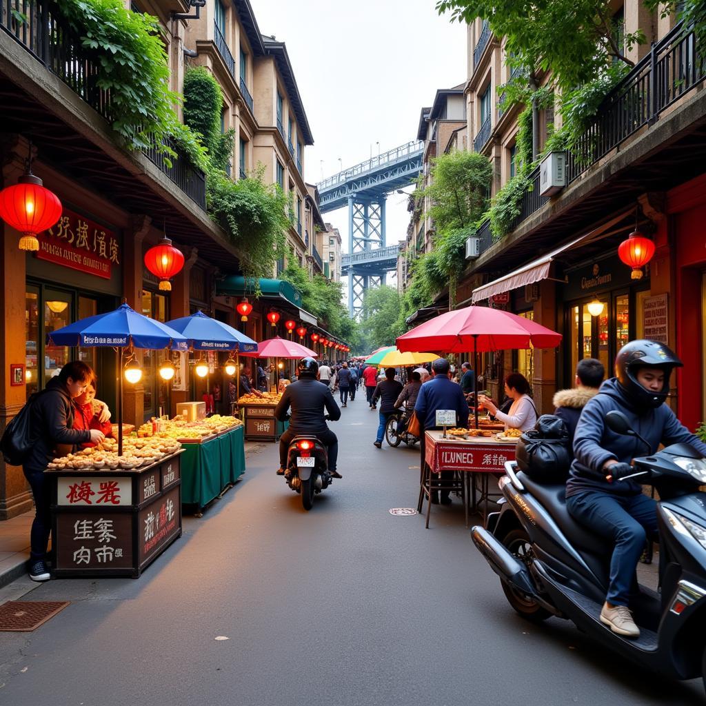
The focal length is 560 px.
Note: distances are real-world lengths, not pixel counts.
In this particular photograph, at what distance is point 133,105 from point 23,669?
7.00m

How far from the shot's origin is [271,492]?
9.33 metres

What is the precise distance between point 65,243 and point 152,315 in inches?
190

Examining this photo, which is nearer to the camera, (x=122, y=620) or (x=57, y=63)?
(x=122, y=620)

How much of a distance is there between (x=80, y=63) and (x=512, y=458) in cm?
774

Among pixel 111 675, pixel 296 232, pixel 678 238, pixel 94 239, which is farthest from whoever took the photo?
pixel 296 232

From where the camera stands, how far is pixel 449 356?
29.1 metres

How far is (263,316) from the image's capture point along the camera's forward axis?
87.5ft

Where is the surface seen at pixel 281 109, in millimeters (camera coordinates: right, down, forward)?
(-3972, -13565, 31266)

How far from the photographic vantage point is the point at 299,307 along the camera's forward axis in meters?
24.1

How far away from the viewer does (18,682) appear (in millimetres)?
3566

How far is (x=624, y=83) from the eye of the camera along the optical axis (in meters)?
8.67

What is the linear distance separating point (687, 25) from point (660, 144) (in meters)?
1.45

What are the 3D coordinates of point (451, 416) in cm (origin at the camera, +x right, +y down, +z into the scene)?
(126, 82, 720)

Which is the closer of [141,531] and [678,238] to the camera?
[141,531]

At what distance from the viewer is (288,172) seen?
109 feet

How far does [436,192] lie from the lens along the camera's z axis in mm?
22891

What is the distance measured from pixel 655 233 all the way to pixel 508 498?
6480 millimetres

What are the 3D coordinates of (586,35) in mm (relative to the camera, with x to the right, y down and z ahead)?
(3466, -4716, 8344)

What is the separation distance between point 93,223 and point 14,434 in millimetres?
5988

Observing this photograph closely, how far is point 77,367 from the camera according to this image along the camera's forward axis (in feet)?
19.5

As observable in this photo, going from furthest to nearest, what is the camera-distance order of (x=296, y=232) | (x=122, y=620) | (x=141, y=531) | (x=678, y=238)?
(x=296, y=232) → (x=678, y=238) → (x=141, y=531) → (x=122, y=620)

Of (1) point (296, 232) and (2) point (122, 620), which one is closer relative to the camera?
(2) point (122, 620)
